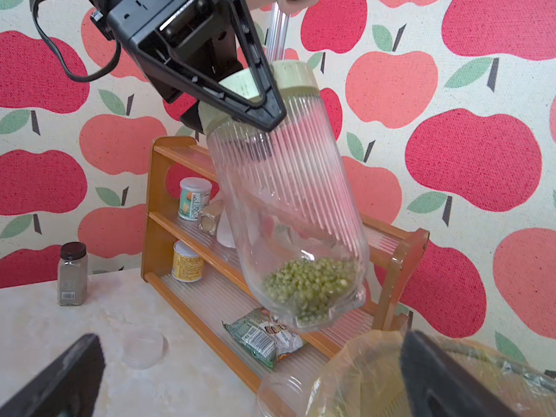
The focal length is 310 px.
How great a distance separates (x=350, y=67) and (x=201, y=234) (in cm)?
46.0

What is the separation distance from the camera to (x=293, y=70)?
0.528 ft

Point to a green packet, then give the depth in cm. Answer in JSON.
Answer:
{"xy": [258, 335], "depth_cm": 58.2}

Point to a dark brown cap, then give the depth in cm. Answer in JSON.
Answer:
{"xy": [73, 251], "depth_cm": 56.0}

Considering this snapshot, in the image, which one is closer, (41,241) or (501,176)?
(501,176)

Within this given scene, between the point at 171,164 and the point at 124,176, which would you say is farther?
the point at 124,176

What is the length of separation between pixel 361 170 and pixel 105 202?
0.580m

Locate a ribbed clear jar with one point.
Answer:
(286, 203)

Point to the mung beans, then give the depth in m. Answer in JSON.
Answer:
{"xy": [311, 286], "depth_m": 0.176}

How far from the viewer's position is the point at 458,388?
0.274 feet

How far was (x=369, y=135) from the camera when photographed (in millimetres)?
646

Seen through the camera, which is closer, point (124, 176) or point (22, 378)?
point (22, 378)

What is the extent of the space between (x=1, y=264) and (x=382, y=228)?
2.428ft

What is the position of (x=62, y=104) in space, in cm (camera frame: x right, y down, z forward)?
(-43.3, -19.4, 56.7)

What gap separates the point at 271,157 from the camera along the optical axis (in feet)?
0.529

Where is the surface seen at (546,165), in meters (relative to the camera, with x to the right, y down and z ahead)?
(0.358, -0.057, 0.453)

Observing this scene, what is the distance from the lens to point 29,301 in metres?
0.576

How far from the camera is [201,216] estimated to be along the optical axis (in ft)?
2.024

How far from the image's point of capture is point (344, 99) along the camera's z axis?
2.246 ft

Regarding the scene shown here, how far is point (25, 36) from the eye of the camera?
1.621 feet

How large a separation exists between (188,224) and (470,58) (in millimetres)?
568
